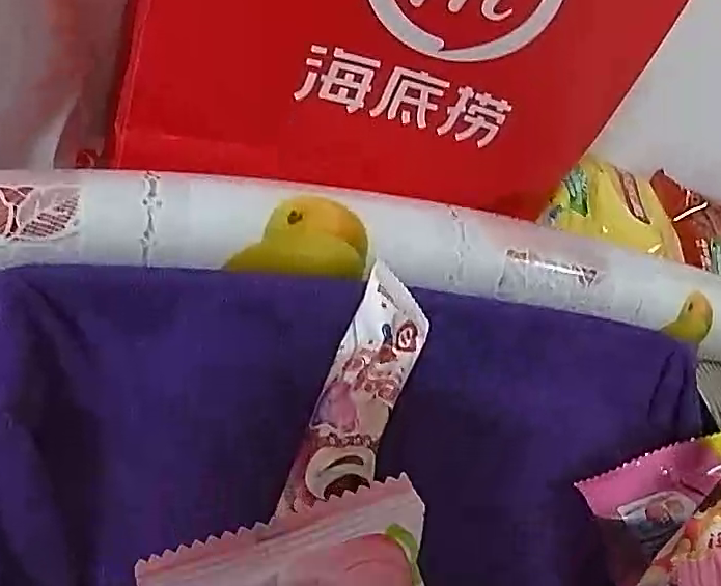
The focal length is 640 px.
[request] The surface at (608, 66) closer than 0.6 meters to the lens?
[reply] yes
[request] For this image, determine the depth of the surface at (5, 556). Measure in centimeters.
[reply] ~12.2 centimeters
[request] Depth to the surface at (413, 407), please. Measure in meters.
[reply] ~0.250 meters
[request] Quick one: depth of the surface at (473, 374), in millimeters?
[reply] ~270 millimeters
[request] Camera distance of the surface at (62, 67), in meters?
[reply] ~0.231 meters
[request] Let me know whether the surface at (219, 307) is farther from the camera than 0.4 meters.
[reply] no
